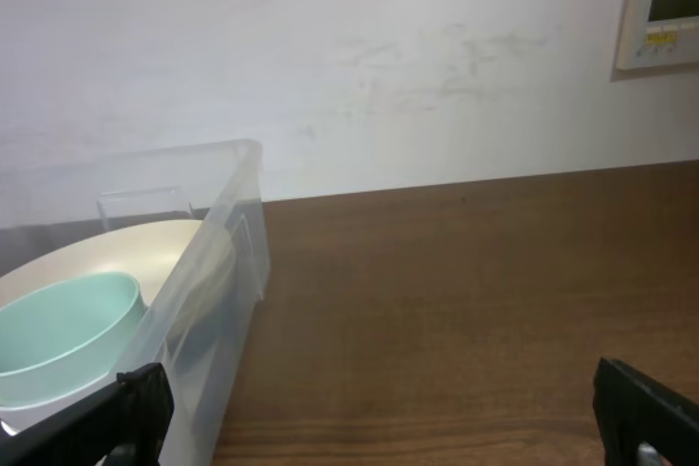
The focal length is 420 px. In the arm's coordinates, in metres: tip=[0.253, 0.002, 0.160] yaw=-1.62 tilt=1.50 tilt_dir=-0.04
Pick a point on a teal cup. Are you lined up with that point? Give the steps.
Teal cup: at (48, 343)
Going straight down, the gripper lands: below the picture
Gap right in the picture ≈ -0.182 m
Gap up in the picture ≈ 0.099 m
Picture right, in the arm's axes = (cos(yaw), sin(yaw)) = (cos(-1.62), sin(-1.62)) = (-0.049, -0.999)
Picture up, in the arm's axes = (-sin(yaw), cos(yaw)) = (0.999, -0.049)
Move = gap right · picture right + gap up · picture up = -0.182 · (-0.049, -0.999) + 0.099 · (0.999, -0.049) = (0.108, 0.177) m
Target = tip + move = (0.253, 0.002) + (0.108, 0.177) = (0.361, 0.179) m
Distance to move = √(0.108² + 0.177²) = 0.207 m
Lined up (within 0.02 m)? 0.207 ≥ 0.02, so no
